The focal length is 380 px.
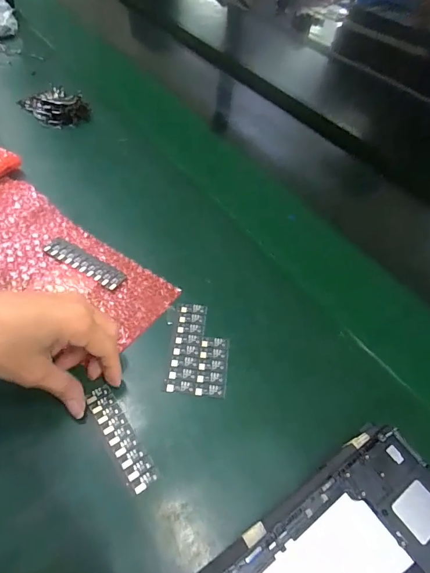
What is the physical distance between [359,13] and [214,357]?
0.98 metres

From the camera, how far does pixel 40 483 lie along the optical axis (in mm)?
270

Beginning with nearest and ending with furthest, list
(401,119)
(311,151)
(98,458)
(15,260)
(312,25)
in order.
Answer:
1. (98,458)
2. (15,260)
3. (311,151)
4. (401,119)
5. (312,25)

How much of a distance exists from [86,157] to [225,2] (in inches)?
36.66

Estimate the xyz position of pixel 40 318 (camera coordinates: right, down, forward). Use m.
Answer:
(-0.122, 0.023, 0.262)

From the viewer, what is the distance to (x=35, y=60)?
713mm

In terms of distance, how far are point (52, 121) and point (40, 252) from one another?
0.28 metres

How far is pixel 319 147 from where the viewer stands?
0.68 meters

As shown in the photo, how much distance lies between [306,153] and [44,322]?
1.871ft

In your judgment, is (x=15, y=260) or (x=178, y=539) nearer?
(x=178, y=539)

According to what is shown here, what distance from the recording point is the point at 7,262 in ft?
1.30

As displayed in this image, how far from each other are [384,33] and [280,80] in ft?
0.86

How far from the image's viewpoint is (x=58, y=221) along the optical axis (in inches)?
17.13

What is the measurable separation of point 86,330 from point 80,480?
10.9cm

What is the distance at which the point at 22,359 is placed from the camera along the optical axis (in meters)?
0.26

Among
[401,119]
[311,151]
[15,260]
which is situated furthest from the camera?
[401,119]

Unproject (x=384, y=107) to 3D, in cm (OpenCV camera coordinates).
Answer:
(39.2, -41.5, 86.9)

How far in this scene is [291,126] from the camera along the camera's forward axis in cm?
70.9

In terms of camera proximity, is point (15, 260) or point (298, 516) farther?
point (15, 260)

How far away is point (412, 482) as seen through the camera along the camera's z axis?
27.1cm

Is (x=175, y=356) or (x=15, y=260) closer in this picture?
(x=175, y=356)

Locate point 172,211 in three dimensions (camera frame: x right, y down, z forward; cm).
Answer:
(-8.3, -14.7, 73.9)

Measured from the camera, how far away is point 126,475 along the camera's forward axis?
27.9cm
